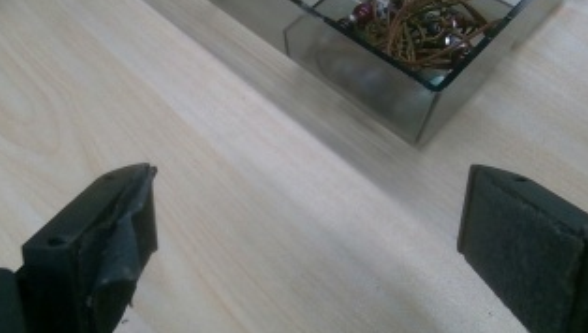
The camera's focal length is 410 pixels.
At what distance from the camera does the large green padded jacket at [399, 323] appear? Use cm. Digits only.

Can't see any large green padded jacket.

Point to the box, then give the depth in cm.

[396, 109], 13.5 cm

